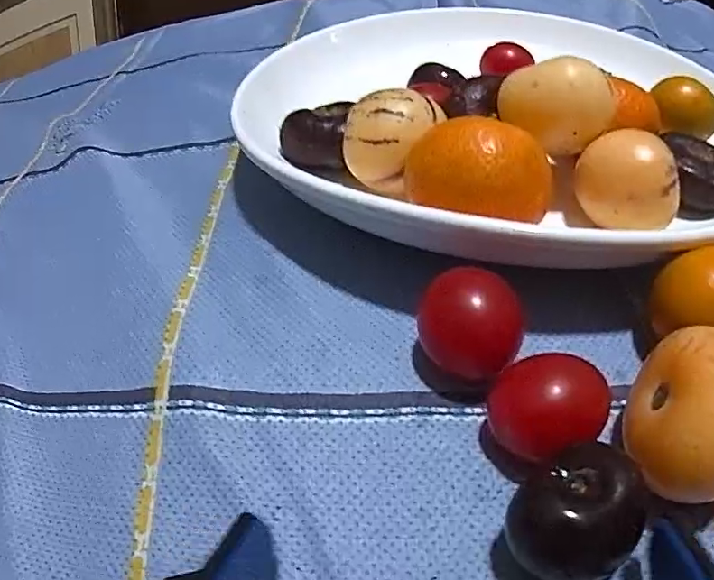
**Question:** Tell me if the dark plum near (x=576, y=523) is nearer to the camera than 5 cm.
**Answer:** no

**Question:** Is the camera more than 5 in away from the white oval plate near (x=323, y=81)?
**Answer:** yes

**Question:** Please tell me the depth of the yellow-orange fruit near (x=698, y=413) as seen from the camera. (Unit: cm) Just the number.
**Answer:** 10.3

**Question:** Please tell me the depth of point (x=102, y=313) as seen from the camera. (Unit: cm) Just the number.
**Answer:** 19.5

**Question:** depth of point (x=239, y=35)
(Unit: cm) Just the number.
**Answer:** 43.5

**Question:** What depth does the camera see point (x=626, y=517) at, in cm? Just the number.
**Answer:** 9.6

